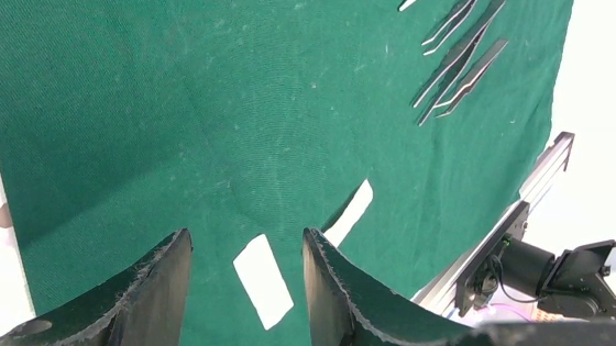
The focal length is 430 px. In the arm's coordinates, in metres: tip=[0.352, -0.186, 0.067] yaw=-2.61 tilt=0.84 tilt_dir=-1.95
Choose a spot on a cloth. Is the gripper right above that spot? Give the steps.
Cloth: at (204, 65)
Going straight down, the gripper lands at: (169, 183)
Gap right in the picture ≈ 0.020 m
Gap up in the picture ≈ 0.050 m
Picture right, in the arm's axes = (cos(yaw), sin(yaw)) = (cos(-2.61), sin(-2.61)) = (-0.862, -0.507)
Picture up, in the arm's axes = (-sin(yaw), cos(yaw)) = (0.507, -0.862)
Move = gap right × picture right + gap up × picture up = 0.020 × (-0.862, -0.507) + 0.050 × (0.507, -0.862) = (0.008, -0.053) m
Goal = tip + move = (0.352, -0.186) + (0.008, -0.053) = (0.360, -0.239) m
Distance to move = √(0.008² + (-0.053)²) = 0.054 m
Lined up (within 0.02 m)? 0.054 ≥ 0.02, so no
